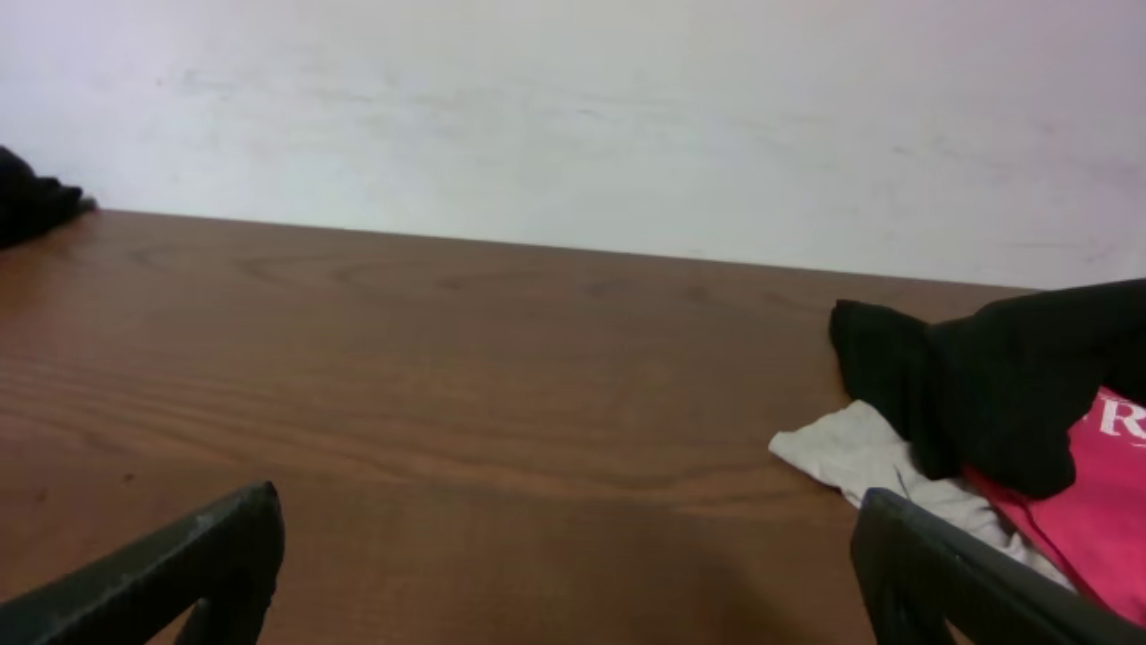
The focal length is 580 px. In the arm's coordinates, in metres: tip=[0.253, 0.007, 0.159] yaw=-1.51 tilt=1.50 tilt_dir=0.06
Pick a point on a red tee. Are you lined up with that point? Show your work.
Red tee: pixel (1091, 493)
Going straight down, the gripper lands: below the picture
Offset right in the picture ~ 0.256 m
Offset up in the picture ~ 0.142 m
Picture right, in the arm's axes = (cos(yaw), sin(yaw)) = (cos(-1.51), sin(-1.51)) = (0.061, -0.998)
Picture up, in the arm's axes = (-sin(yaw), cos(yaw)) = (0.998, 0.061)
Move = offset right * picture right + offset up * picture up = 0.256 * (0.061, -0.998) + 0.142 * (0.998, 0.061) = (0.157, -0.247) m
New position = tip + move = (0.253, 0.007) + (0.157, -0.247) = (0.410, -0.240) m
Distance to move = sqrt(0.157**2 + (-0.247)**2) = 0.293 m
Lined up (within 0.02 m)? 0.293 >= 0.02, so no
